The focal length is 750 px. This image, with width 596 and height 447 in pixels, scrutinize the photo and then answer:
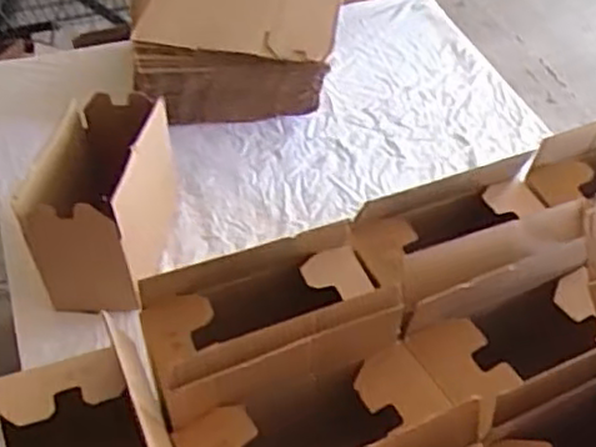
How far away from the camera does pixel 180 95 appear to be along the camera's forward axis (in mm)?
1200

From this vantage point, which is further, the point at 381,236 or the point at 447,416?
the point at 381,236

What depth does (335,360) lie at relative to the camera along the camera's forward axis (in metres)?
0.70

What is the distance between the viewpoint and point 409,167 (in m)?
1.17

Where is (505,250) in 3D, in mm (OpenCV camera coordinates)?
(215, 28, 764)

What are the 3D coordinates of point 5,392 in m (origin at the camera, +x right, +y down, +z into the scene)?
(-0.259, 0.150, 0.677)

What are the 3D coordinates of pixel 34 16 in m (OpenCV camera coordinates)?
(-0.703, -0.552, 2.031)

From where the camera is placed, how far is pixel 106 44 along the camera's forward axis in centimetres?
142.3

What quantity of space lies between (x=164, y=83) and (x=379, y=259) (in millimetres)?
534

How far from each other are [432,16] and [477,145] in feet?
1.20

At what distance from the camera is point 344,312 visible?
684 mm

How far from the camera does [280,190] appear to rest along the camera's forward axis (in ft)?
3.68

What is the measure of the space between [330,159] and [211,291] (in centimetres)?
46.4

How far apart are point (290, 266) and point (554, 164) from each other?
1.193ft

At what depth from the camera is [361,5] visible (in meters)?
1.53

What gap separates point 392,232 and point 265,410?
0.792ft

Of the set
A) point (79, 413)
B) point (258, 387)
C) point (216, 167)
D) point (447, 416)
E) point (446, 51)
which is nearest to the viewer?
point (447, 416)

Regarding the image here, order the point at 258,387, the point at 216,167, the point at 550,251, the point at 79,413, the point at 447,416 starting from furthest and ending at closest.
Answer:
the point at 216,167 → the point at 79,413 → the point at 550,251 → the point at 258,387 → the point at 447,416

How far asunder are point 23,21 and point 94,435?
1.50m

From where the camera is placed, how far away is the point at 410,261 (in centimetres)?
75.1

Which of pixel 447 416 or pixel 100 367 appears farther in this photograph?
pixel 100 367

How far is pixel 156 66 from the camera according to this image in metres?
1.16

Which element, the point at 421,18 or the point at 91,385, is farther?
the point at 421,18
